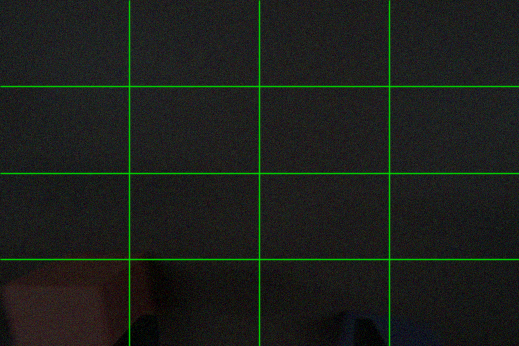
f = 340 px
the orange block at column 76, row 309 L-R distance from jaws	left by 108 mm
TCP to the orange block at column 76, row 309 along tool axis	31 mm
